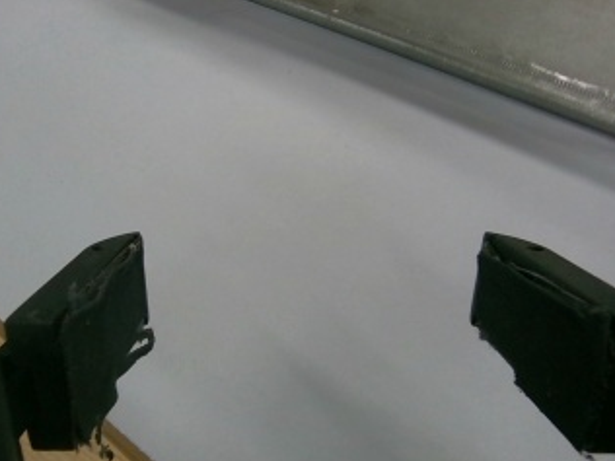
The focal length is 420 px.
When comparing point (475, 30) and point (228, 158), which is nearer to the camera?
point (228, 158)

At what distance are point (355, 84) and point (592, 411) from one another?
220mm

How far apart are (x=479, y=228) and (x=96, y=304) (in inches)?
6.92

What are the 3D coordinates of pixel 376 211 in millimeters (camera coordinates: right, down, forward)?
(32, -9, 204)

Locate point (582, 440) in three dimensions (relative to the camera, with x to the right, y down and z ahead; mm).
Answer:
(45, 34, 72)

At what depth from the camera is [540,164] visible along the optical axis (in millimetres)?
229

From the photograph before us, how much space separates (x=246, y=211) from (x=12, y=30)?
222mm

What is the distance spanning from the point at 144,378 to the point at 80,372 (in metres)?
0.095

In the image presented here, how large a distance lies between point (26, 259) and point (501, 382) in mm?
200

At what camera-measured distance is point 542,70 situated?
26.9cm

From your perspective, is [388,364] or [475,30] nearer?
[388,364]

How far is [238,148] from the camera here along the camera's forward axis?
220mm

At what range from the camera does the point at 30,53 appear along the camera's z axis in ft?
0.836

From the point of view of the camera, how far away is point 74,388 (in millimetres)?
64

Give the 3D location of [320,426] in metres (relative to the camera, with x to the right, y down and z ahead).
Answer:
(0.004, 0.069, 0.148)

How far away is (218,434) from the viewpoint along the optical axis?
144 millimetres

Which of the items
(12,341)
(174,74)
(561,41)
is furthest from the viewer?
(561,41)

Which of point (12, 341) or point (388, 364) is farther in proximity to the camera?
point (388, 364)

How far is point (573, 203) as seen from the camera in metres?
0.215

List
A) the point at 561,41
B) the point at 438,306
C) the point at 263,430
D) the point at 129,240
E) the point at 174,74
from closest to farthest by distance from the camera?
the point at 129,240 → the point at 263,430 → the point at 438,306 → the point at 174,74 → the point at 561,41

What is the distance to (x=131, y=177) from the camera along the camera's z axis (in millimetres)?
204

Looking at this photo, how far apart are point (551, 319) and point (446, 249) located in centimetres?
11.9

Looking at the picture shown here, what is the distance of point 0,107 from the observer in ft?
0.742
